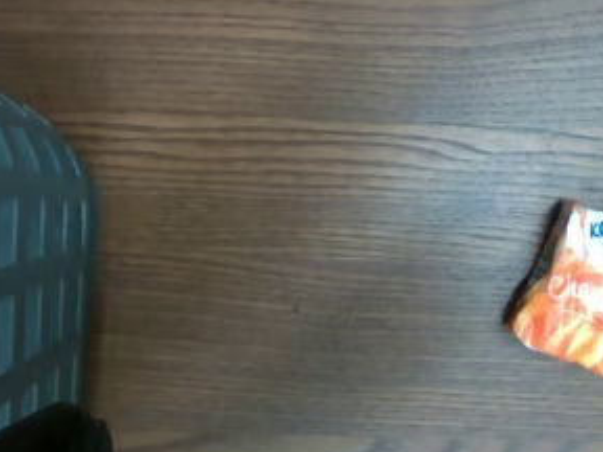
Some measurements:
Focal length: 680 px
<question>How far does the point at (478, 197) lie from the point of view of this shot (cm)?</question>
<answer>34.3 cm</answer>
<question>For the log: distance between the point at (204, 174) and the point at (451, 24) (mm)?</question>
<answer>149 mm</answer>
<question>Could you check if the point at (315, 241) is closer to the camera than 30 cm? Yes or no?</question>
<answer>no</answer>
